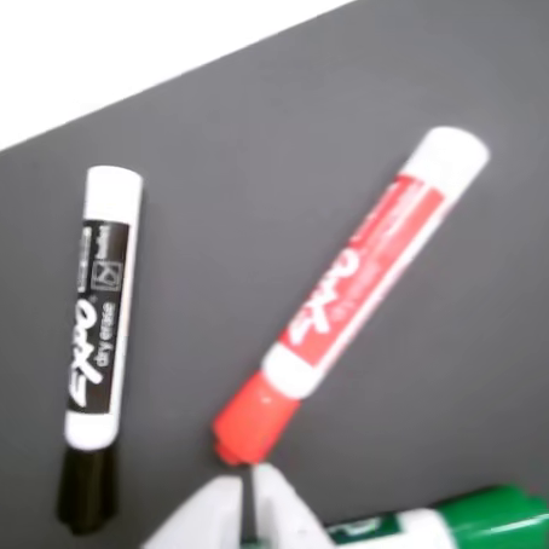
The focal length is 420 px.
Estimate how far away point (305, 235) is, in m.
0.148
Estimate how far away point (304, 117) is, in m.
0.153
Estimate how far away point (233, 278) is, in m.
0.152
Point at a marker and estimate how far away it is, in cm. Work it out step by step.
Position in the image: (450, 156)
Edges: (223, 459), (468, 133)
Size in the image = sqrt((468 - 223)**2 + (459 - 133)**2) = 408 px
Physical size ~ 11.8 cm
Depth = focal length * physical size / size in the image = 420 * 11.8 / 408 = 12.1 cm
